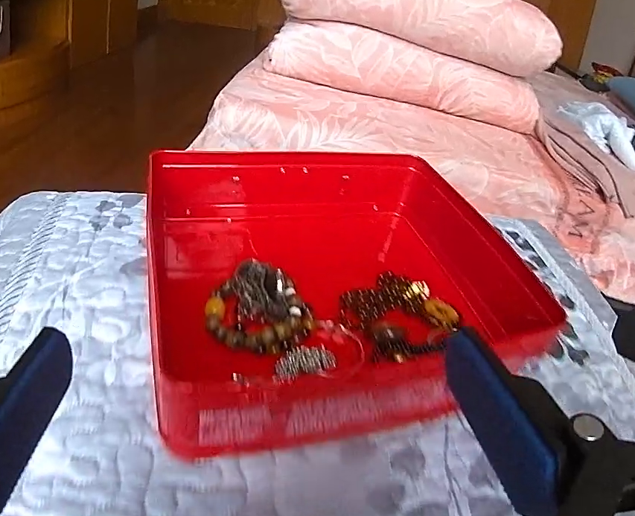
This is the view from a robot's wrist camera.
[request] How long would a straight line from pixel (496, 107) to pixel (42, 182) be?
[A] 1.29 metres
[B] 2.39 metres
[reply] A
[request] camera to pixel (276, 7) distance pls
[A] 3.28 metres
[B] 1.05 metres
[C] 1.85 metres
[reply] A
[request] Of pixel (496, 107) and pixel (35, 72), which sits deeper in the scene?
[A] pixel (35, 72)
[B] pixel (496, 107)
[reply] A
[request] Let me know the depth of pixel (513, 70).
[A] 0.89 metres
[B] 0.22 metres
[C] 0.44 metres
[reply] A
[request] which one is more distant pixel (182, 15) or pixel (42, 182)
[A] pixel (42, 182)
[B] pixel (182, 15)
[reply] B
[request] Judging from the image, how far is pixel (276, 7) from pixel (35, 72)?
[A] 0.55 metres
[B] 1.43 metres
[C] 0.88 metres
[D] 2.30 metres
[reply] D
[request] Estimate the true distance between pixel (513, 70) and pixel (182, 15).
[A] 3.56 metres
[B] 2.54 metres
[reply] A
